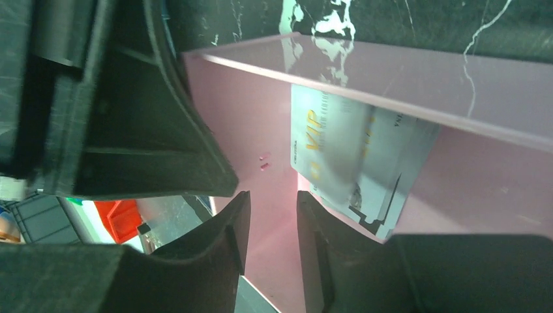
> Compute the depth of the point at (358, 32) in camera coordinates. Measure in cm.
approximately 14.1 centimetres
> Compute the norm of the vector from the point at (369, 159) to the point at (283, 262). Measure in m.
approximately 0.095 metres
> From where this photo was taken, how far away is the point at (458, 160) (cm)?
approximately 12.5 centimetres
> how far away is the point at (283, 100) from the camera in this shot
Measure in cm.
approximately 17.1 centimetres
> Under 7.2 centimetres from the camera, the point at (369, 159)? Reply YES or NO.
NO
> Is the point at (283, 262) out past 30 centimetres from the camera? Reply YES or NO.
NO
